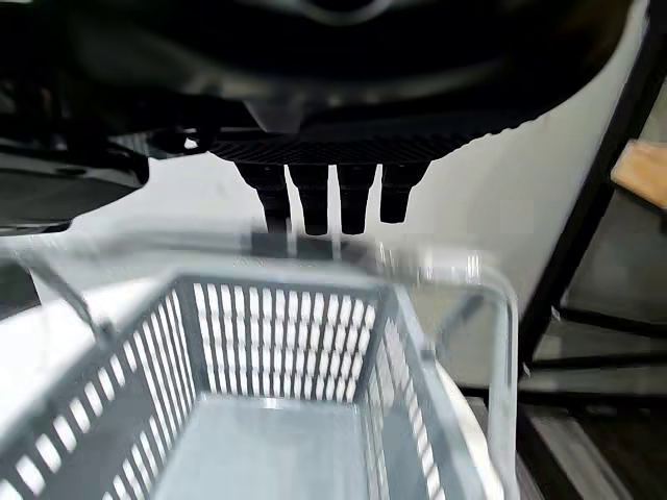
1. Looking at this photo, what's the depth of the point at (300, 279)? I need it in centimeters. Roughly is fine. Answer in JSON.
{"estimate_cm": 32}
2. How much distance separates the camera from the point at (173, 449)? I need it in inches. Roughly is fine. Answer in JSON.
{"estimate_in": 14}
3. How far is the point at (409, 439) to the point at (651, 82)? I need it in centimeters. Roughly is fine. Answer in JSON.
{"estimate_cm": 73}
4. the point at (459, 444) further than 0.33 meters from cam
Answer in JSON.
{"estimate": false}
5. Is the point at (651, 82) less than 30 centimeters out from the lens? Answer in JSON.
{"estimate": false}
